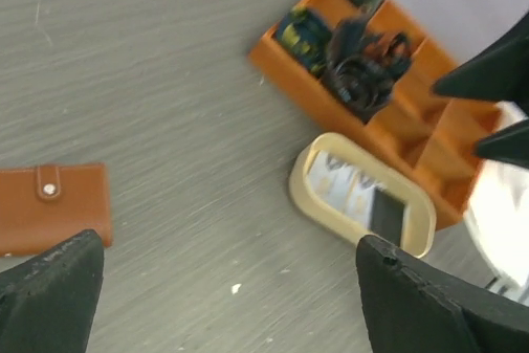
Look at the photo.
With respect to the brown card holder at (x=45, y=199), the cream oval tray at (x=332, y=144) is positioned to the right in the frame.
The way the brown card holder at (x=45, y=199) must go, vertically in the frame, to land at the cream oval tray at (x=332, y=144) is up.
